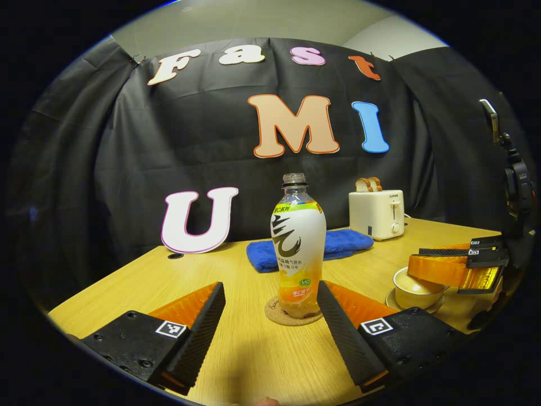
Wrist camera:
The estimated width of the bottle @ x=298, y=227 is 5 centimetres.
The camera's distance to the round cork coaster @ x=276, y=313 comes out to 21 centimetres.
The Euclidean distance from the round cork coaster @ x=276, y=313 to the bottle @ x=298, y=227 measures 15 centimetres.
